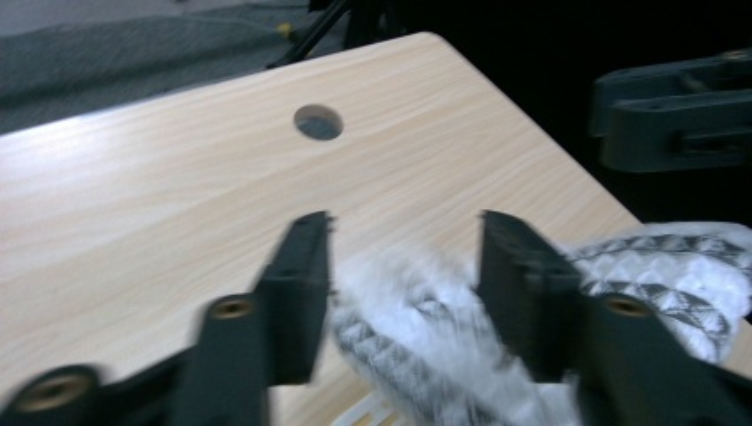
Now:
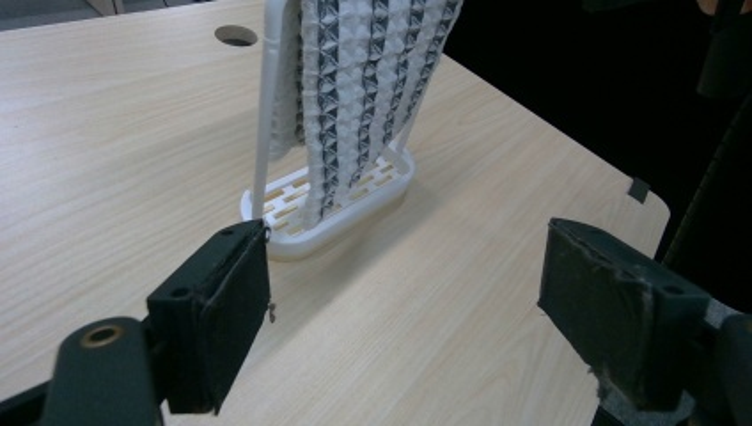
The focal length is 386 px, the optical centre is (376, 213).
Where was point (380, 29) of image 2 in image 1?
out of view
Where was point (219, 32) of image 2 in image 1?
[298, 115]
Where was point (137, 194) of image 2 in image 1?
hidden
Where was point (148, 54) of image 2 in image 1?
[215, 156]
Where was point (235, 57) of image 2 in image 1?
[315, 160]
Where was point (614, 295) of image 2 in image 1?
on the gripper
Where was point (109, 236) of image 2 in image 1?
out of view
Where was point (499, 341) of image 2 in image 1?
out of view
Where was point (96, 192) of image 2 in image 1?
hidden
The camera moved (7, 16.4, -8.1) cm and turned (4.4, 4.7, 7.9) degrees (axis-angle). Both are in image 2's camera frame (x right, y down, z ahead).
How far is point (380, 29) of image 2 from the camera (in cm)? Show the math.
In image 1: out of view, so can't triangulate
Depth ≈ 19.0 cm
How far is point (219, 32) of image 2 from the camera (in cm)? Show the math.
In image 1: (298, 115)
Lens distortion: small
Without the rotation = (298, 115) rotated by (-4.4, -4.7, -7.9) degrees = (255, 158)
Disparity in y = 158 - 32 = 126 px
Pixels from centre = 158 - 213 = -55 px
Depth = (focal length * move down - pixels from centre * move ahead) / disparity = (386 * 16.4 - (-55) * (-8.1)) / 126 = (6330.4 - 445.5) / 126 = 5884.9 / 126 = 46.7 cm
